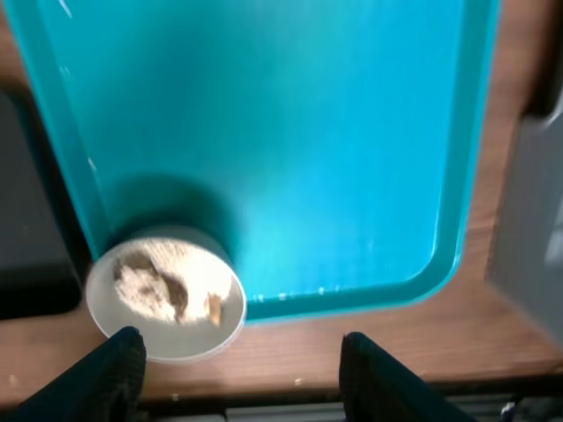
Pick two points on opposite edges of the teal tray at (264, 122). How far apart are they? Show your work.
Real size ~ 30.5 cm
Opposite edges: (58, 160), (475, 160)
Size in the image = 475 - 58 = 417 px
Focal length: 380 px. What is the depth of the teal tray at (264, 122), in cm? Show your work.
Distance from the camera = focal length * real size / size in the image = 380 * 30.5 / 417 = 27.8 cm
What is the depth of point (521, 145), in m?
0.279
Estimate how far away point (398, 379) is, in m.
0.068
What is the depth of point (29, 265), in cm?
32.9
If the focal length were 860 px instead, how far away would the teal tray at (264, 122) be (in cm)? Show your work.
Distance from the camera = focal length * real size / size in the image = 860 * 30.5 / 417 = 62.9 cm
